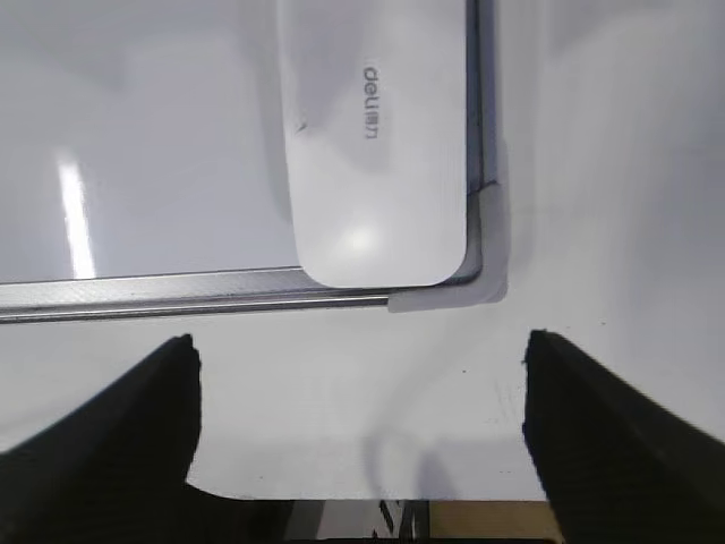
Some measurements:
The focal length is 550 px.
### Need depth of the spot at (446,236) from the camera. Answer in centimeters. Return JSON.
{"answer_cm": 19.7}

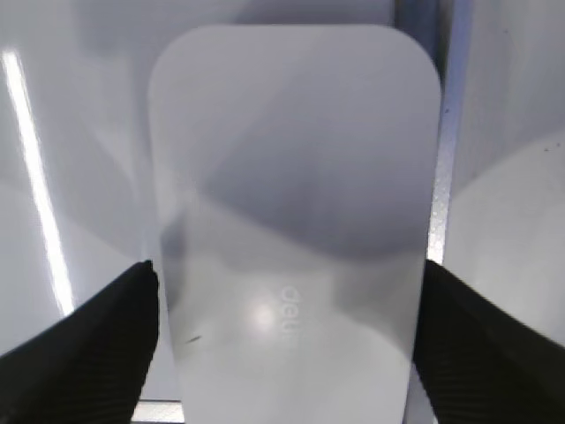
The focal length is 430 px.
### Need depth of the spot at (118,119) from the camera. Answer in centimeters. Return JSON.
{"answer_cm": 12.8}

